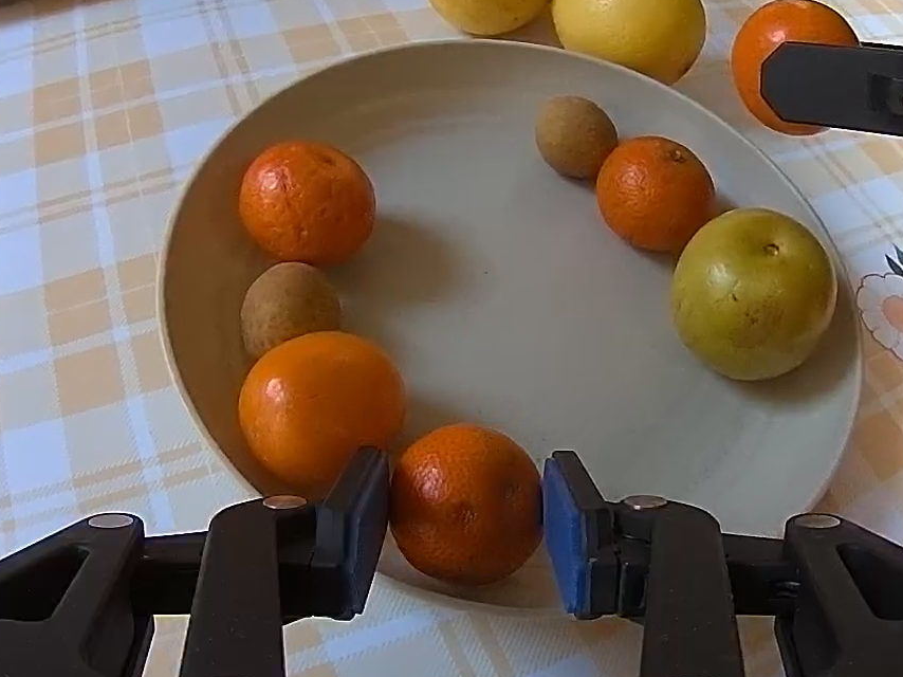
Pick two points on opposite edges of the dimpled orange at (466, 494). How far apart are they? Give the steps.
True size ≈ 3.1 cm
Edges: (466, 423), (466, 585)
Apparent size = 585 − 423 = 162 px
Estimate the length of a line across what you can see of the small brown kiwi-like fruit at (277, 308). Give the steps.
True size ≈ 2.5 cm
Edges: (240, 322), (333, 288)
Apparent size = √((333 − 240)² + (322 − 288)²) = 99 px
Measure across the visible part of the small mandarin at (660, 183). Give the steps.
True size ≈ 3.5 cm
Edges: (615, 234), (691, 150)
Apparent size = √((691 − 615)² + (234 − 150)²) = 113 px
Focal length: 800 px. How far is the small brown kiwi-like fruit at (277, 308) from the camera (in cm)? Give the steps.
Depth = focal length × true size / apparent size = 800 × 2.5 / 99 = 20.2 cm
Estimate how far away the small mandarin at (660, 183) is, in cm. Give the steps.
Depth = focal length × true size / apparent size = 800 × 3.5 / 113 = 24.8 cm
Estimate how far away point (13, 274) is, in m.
0.220
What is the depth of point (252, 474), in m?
0.162
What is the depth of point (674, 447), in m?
0.205
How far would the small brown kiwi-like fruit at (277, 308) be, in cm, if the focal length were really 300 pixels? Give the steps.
Depth = focal length × true size / apparent size = 300 × 2.5 / 99 = 7.6 cm
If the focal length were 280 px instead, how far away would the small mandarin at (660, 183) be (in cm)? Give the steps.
Depth = focal length × true size / apparent size = 280 × 3.5 / 113 = 8.7 cm
